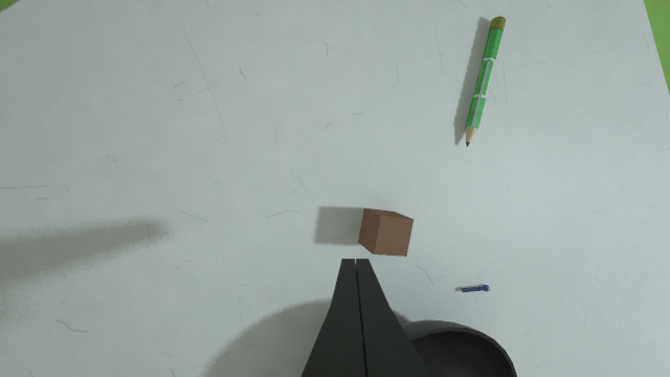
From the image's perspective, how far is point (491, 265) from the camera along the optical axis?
259mm

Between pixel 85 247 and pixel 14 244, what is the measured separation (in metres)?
0.032

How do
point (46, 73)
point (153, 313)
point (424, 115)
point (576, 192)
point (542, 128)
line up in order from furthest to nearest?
point (576, 192) > point (542, 128) > point (424, 115) > point (153, 313) > point (46, 73)

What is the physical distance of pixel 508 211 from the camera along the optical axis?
0.843 ft

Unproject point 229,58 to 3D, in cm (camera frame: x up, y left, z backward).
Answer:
(8.3, 6.7, -16.7)

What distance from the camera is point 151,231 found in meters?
0.166

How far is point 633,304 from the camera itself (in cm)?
34.8

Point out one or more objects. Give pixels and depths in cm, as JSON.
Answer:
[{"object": "cube", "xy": [385, 233], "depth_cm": 18.5}, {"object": "bolt", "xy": [476, 288], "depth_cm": 25.1}, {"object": "pencil", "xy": [484, 76], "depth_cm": 21.7}]

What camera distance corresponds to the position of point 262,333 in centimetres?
19.6

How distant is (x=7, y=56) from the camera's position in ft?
0.445

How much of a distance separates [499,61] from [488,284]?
212 mm

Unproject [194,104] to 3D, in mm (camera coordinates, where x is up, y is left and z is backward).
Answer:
(53, 89, -164)

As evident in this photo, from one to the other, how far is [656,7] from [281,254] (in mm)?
2741

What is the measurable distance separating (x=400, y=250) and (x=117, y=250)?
0.608 feet

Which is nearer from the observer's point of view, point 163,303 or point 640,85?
point 163,303

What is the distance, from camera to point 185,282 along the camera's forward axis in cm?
17.6

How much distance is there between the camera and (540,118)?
10.01 inches

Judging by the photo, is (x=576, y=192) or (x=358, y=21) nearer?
(x=358, y=21)
